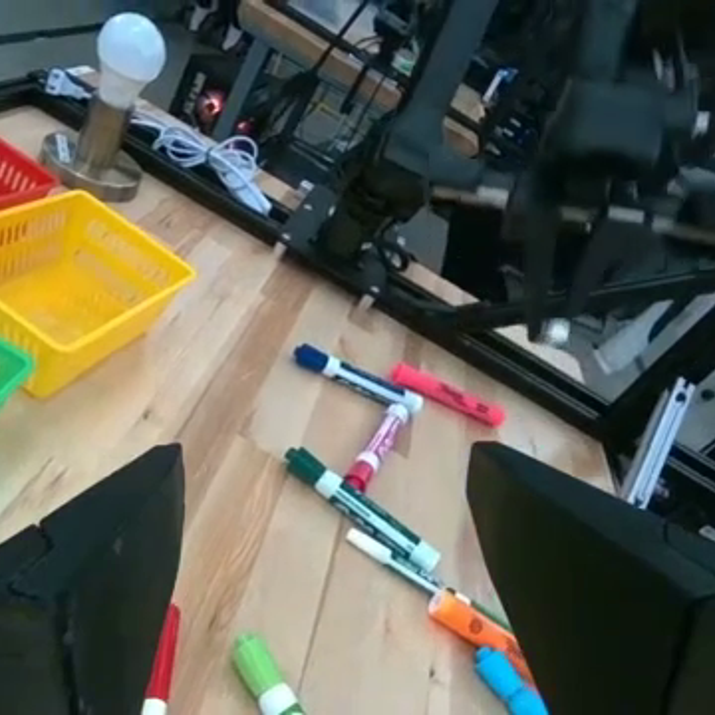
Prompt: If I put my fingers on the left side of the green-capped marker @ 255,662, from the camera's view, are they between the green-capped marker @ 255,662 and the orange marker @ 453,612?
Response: no

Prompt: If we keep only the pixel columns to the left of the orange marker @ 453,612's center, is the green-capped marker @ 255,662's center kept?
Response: yes

